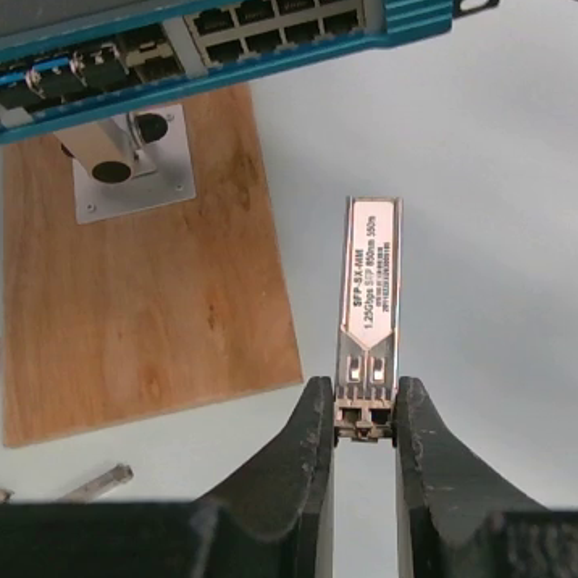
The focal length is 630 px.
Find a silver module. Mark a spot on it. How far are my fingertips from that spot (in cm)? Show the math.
Where the fingertips would meet: pixel (369, 391), depth ≈ 14.9 cm
Silver module: pixel (368, 335), depth ≈ 13.3 cm
Ahead = object depth - fingertip depth = 13.3 - 14.9 = -1.6 cm
Right of the fingertips ≈ 0.0 cm
Down from the fingertips ≈ -1.4 cm
Straight-line distance = sqrt(ahead^2 + right^2 + down^2) = sqrt((-1.6)^2 + 0.0^2 + (-1.4)^2) = 2.1 cm
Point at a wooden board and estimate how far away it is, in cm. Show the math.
Pixel: (150, 312)
Edge pixels: (4, 289), (276, 238)
Size in pixels = sqrt((276 - 4)^2 + (289 - 238)^2) = 277 px
True size ≈ 21.8 cm
Distance from the camera = focal length * true size / size in pixels = 630 * 21.8 / 277 = 49.6 cm
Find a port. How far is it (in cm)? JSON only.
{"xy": [294, 0], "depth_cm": 21.1}
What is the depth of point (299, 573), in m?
0.06
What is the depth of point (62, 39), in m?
0.19
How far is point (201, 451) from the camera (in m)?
0.46
